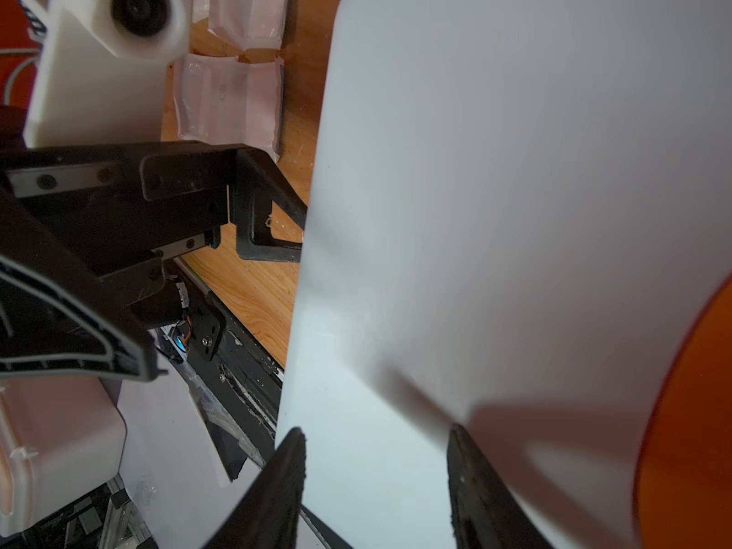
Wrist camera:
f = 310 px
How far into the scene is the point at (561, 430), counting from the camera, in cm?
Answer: 9 centimetres.
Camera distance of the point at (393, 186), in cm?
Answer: 9 centimetres.
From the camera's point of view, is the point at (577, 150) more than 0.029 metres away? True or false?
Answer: True.
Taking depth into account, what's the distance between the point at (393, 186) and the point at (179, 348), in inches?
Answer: 19 inches.
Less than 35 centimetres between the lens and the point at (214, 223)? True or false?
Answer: True.
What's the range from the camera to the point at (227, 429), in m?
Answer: 0.44 metres.
